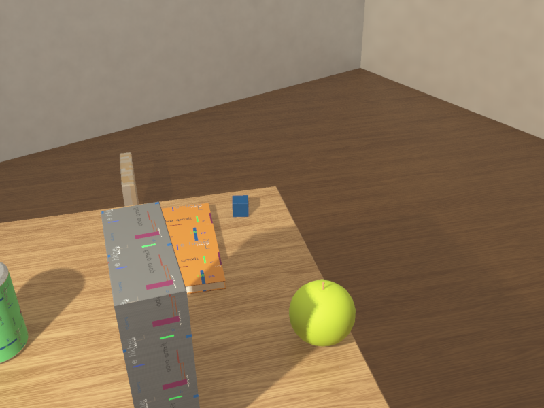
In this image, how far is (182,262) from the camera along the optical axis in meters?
0.850

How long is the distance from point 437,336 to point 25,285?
146.2 centimetres

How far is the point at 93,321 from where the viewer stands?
76.8 centimetres

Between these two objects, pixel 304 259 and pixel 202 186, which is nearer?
pixel 304 259

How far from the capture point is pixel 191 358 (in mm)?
543

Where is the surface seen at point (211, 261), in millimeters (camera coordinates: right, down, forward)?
(-87, 83, 851)

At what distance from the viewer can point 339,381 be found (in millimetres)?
678

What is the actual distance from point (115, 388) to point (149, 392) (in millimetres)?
144

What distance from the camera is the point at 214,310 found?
78.3 cm

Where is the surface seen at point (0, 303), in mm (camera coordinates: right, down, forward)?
(-310, 114, 671)

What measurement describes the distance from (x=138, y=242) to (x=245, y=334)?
9.49 inches

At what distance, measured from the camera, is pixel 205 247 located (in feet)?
2.889

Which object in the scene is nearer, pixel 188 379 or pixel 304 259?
pixel 188 379

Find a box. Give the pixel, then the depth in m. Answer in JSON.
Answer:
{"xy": [150, 307], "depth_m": 0.499}

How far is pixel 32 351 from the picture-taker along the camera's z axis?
724mm

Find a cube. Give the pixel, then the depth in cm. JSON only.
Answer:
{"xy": [240, 206], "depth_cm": 96.6}

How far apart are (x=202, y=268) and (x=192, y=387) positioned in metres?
0.288

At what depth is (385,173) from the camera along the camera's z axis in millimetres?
2896

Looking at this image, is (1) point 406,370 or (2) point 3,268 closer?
(2) point 3,268
